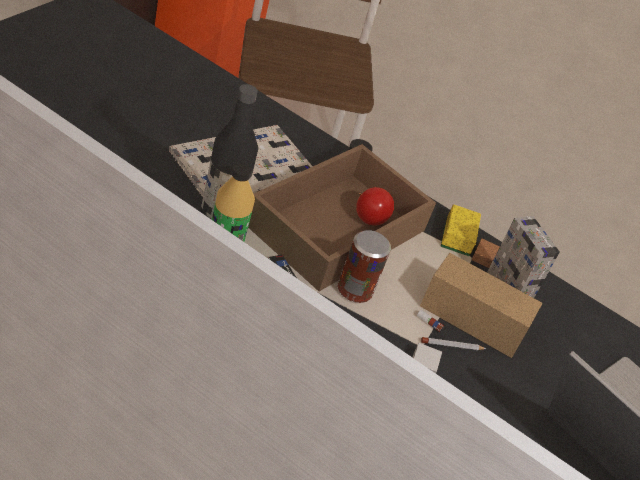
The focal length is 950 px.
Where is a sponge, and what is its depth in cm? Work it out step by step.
Location: (461, 230)
Endpoints: (445, 225), (477, 235)
Size in the image = √((477 − 445)² + (235 − 225)²) = 34 px
Physical size ≈ 6.5 cm
Distance from the camera = focal length × physical size ÷ size in the image = 950 × 6.5 ÷ 34 = 181.6 cm
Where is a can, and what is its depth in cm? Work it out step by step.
Location: (364, 266)
Endpoints: (351, 301), (376, 232)
Size in the image = √((376 − 351)² + (301 − 232)²) = 73 px
Physical size ≈ 13.1 cm
Distance from the camera = focal length × physical size ÷ size in the image = 950 × 13.1 ÷ 73 = 170.5 cm
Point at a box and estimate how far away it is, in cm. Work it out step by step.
Location: (480, 304)
Endpoints: (432, 278), (527, 330)
Size in the image = √((527 − 432)² + (330 − 278)²) = 108 px
Physical size ≈ 18.3 cm
Distance from the camera = focal length × physical size ÷ size in the image = 950 × 18.3 ÷ 108 = 161.0 cm
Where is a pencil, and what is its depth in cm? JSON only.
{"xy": [451, 343], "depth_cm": 163.9}
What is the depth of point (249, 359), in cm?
115.5
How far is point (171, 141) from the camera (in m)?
1.878
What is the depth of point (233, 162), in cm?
159.0
